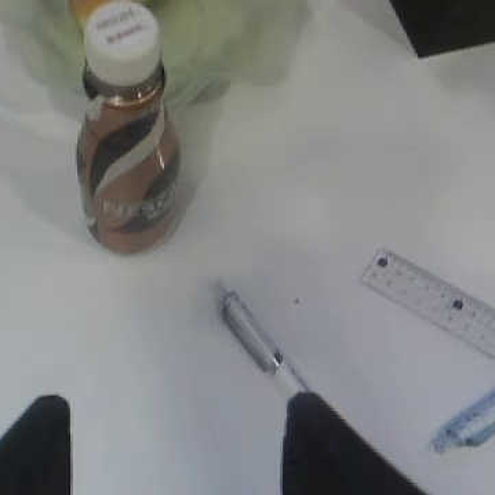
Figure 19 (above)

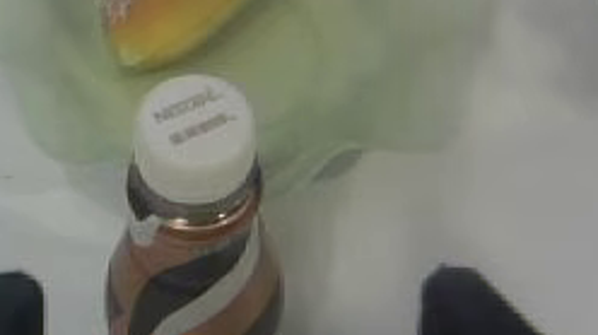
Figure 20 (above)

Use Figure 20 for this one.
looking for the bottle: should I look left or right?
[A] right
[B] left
[B] left

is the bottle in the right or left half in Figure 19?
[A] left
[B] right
[A] left

